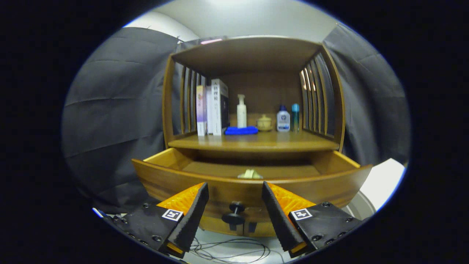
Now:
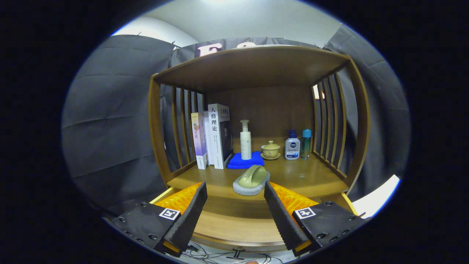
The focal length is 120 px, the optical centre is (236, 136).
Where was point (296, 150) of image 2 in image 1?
[286, 122]
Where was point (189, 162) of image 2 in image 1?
[190, 130]
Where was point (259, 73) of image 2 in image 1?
[254, 58]
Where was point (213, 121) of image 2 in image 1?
[215, 93]
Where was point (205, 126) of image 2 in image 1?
[208, 98]
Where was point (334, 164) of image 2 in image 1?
[321, 132]
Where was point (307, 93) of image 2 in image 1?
[296, 78]
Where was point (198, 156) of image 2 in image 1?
[199, 122]
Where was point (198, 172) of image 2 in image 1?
[197, 138]
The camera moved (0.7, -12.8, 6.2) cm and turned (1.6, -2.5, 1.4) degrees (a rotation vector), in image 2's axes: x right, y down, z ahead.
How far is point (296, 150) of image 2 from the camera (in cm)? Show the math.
Same point in image 1: (286, 122)
Lens distortion: too large to triangulate
Depth by eye: about 45.1 cm
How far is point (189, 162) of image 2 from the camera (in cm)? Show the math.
Same point in image 1: (190, 130)
Lens distortion: too large to triangulate
Depth by eye: about 45.1 cm
